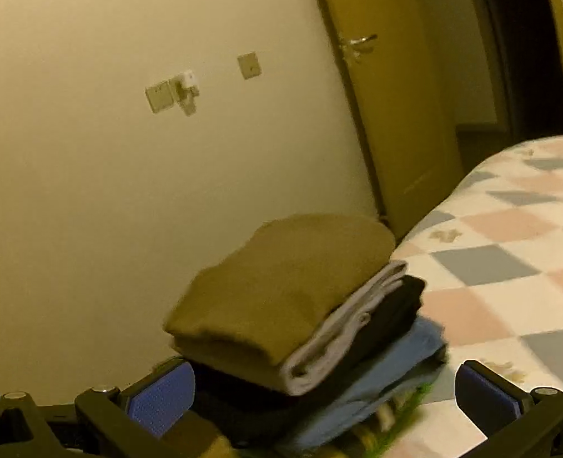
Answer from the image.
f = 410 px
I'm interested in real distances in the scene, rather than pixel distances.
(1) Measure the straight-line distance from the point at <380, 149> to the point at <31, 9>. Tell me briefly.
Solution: roughly 5.0 ft
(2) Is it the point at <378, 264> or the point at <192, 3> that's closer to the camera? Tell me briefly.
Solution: The point at <378, 264>, by the look of it.
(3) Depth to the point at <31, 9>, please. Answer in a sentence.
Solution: It's roughly 3.2 ft from the lens.
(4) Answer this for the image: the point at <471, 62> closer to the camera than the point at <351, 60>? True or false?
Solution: False
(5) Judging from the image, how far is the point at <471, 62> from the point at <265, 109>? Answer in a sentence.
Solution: I'd say 6.9 ft.
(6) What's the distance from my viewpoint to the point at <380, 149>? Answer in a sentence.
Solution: Its depth is about 6.0 ft.
